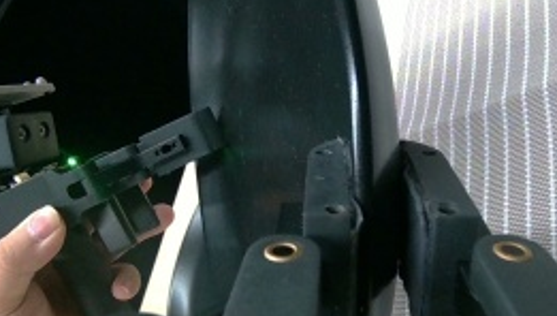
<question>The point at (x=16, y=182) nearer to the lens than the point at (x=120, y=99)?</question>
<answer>Yes.</answer>
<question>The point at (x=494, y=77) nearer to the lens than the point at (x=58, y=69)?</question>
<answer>Yes.</answer>
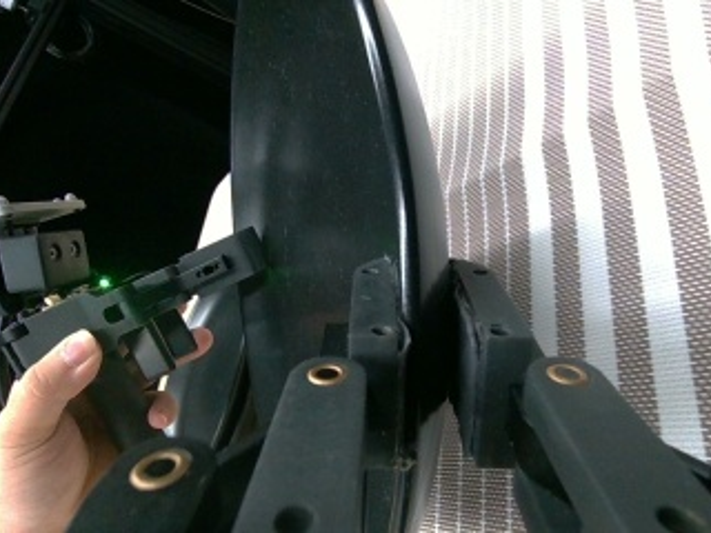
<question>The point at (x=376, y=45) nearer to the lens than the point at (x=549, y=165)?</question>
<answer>Yes.</answer>
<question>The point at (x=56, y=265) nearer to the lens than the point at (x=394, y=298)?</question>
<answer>No.</answer>
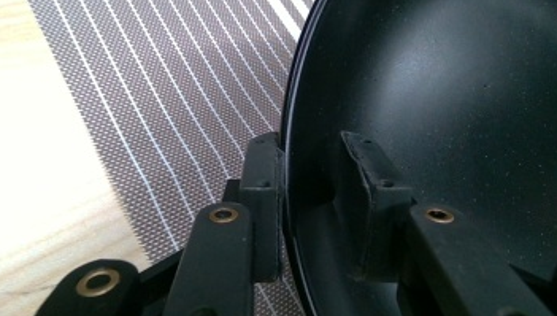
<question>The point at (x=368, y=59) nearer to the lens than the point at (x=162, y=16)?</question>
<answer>Yes.</answer>
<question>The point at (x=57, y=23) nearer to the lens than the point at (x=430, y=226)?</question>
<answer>No.</answer>
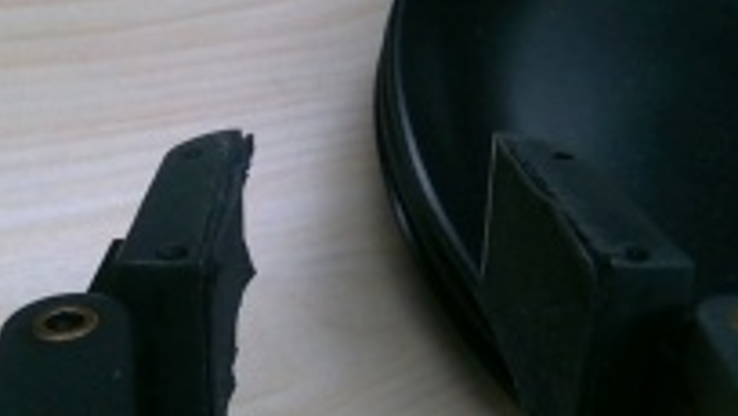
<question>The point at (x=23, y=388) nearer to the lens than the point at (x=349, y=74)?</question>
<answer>Yes.</answer>
